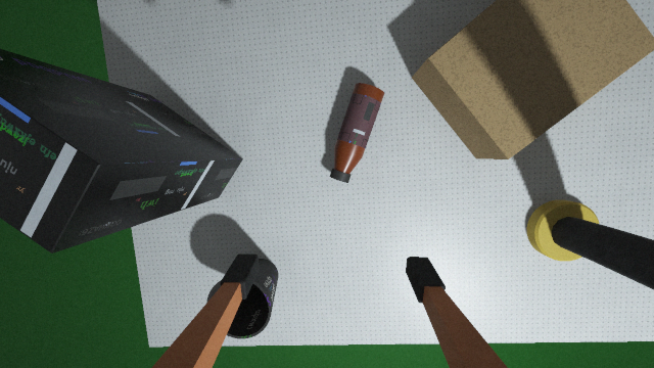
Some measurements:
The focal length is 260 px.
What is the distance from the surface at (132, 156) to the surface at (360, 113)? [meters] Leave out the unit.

0.262

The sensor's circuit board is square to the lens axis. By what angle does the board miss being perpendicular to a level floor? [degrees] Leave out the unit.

82

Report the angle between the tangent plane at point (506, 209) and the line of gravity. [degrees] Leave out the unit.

90

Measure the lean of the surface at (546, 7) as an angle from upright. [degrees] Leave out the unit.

90

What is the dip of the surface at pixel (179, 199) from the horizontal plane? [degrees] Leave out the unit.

90

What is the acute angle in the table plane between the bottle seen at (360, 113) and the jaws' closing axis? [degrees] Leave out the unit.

72

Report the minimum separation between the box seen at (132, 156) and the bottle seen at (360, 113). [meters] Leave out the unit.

0.144

